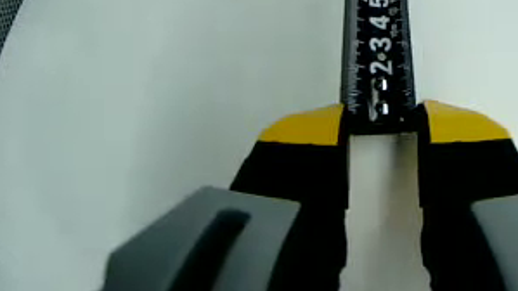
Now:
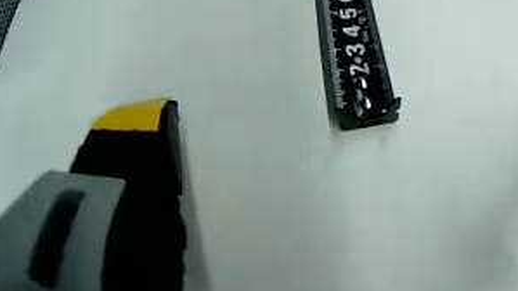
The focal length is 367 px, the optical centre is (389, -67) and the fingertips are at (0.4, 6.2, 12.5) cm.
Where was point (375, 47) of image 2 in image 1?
[403, 44]
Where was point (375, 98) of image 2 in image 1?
[393, 103]
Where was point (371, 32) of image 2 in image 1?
[401, 25]
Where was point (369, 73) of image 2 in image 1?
[392, 73]
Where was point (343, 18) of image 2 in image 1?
[373, 6]
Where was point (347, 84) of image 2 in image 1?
[364, 83]
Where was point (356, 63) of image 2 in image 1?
[378, 59]
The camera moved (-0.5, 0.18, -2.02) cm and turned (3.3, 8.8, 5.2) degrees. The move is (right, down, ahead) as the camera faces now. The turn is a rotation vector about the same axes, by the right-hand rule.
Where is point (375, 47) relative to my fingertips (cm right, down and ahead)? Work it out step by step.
Same point in image 1: (403, 44)
Lens distortion: small
Corrected for the turn = (403, 44) rotated by (-3.3, -8.8, -5.2) degrees = (357, 69)
Parallax in y = 69 - 47 = 22 px
Pixels from centre = 69 - (-67) = 136 px
Depth = (focal length * move down - pixels from centre * move ahead) / parallax = (367 * 0.18 - 136 * (-2.02)) / 22 = (66.06 - (-274.72)) / 22 = 340.78 / 22 = 15.5 cm
Right of the camera ~ -0.6 cm
Down from the camera ~ 5.0 cm
Offset = (right, down, depth) - fingertips = (-0.6, 5.0, 15.5) - (0.4, 6.2, 12.5) = (-1.0, -1.2, 3.0) cm
Between the fingers? no
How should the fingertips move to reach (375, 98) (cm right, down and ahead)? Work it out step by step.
Same point in image 1: (393, 103)
Lens distortion: large, but it mostly cancels out here
Corrected for the turn = (393, 103) rotated by (-3.3, -8.8, -5.2) degrees = (353, 132)
Parallax in y = 132 - 98 = 34 px
Pixels from centre = 132 - (-67) = 199 px
Depth = (focal length * move down - pixels from centre * move ahead) / parallax = (367 * 0.18 - 199 * (-2.02)) / 34 = (66.06 - (-401.98)) / 34 = 468.04 / 34 = 13.8 cm
Right of the camera ~ -0.6 cm
Down from the camera ~ 6.7 cm
Offset = (right, down, depth) - fingertips = (-0.6, 6.7, 13.8) - (0.4, 6.2, 12.5) = (-1.0, 0.5, 1.3) cm
Between the fingers? maybe
